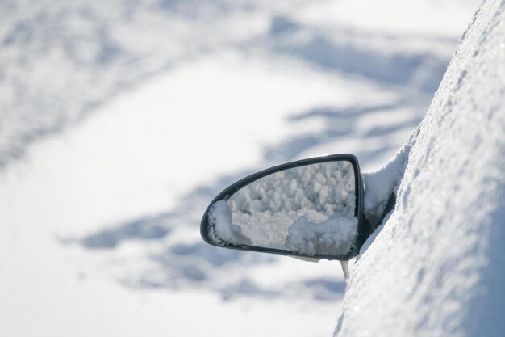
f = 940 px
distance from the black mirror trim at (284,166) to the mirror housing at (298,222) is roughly 0.3 ft
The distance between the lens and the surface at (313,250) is 4.0 ft.
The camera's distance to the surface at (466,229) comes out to 2.9 ft.
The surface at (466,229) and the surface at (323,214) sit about 1.2 ft from each other.
